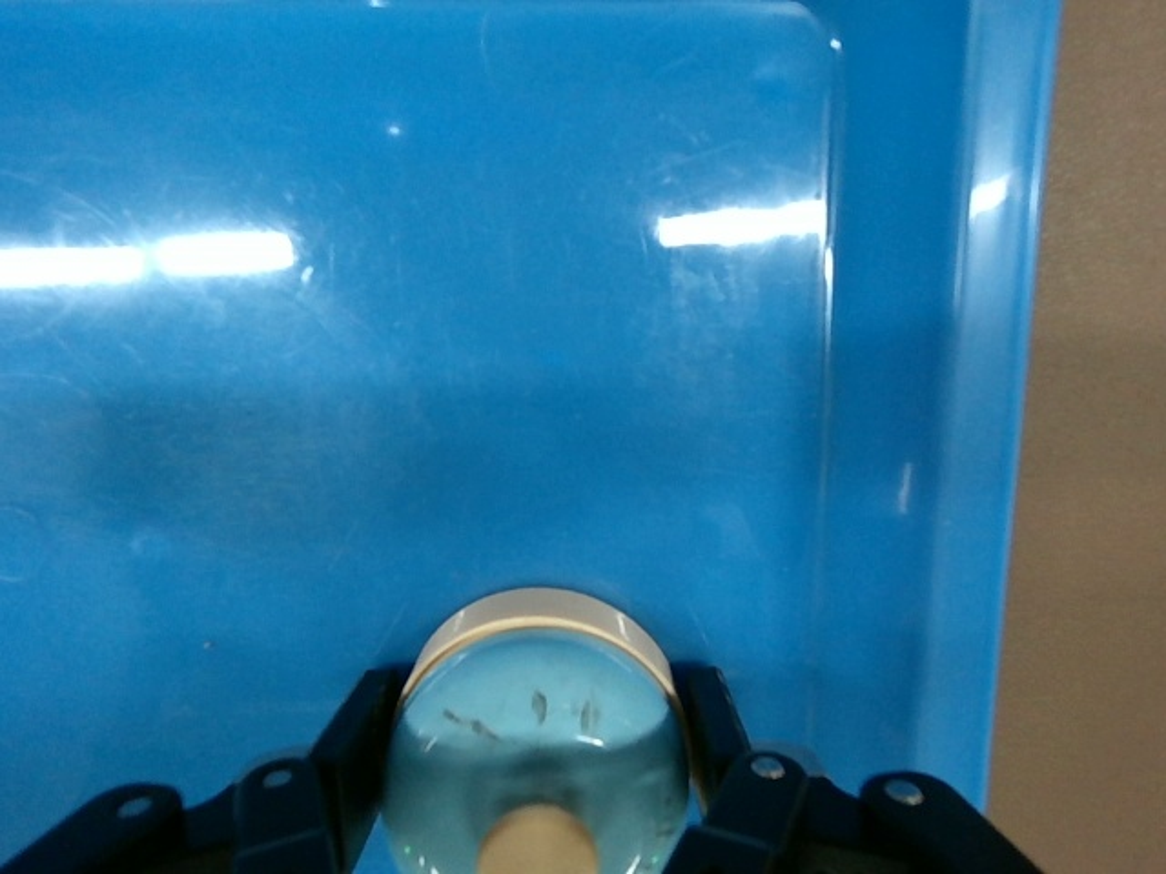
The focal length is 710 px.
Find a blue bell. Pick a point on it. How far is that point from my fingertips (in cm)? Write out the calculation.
Where the fingertips would meet: pixel (540, 696), depth ≈ 16.4 cm
Blue bell: pixel (538, 727), depth ≈ 12.2 cm
Forward = object depth - fingertip depth = 12.2 - 16.4 = -4.2 cm
Right of the fingertips ≈ 0.2 cm
Down from the fingertips ≈ -1.0 cm
Distance = √(forward² + right² + down²) = √((-4.2)² + 0.2² + (-1.0)²) = 4.3 cm
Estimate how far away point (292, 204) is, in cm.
13.7
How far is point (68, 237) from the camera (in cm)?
13.8
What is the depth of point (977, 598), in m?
0.122
